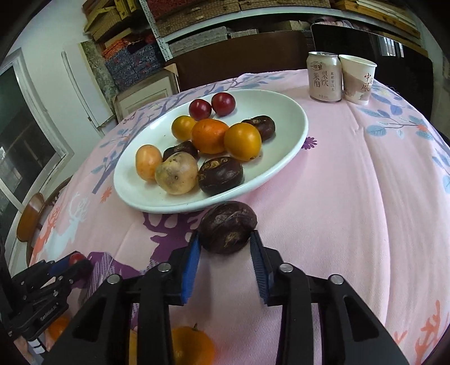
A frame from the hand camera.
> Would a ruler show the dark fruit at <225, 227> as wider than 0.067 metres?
No
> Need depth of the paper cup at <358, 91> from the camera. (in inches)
Close to 7.7 inches.
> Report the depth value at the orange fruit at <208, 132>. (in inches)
It's roughly 6.9 inches from the lens.
